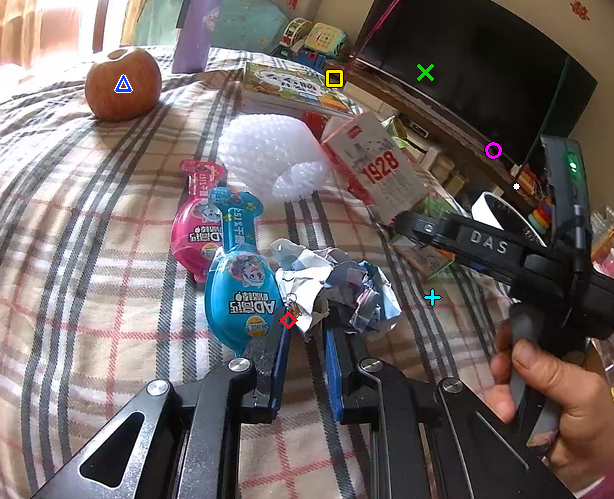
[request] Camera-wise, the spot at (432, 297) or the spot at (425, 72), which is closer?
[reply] Going with the spot at (432, 297).
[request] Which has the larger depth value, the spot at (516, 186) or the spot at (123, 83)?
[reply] The spot at (516, 186) is more distant.
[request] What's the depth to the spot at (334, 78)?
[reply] Maybe 1.287 m.
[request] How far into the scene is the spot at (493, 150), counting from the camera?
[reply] Somewhere near 1.041 m.
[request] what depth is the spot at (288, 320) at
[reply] Approximately 0.107 m.
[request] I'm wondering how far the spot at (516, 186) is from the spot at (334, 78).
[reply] approx 1.095 m
